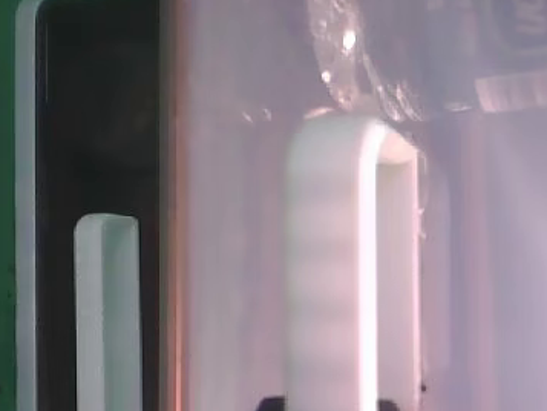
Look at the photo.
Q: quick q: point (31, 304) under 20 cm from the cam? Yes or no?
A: no
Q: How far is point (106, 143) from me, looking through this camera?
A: 36.0 cm
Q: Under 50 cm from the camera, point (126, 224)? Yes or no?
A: yes
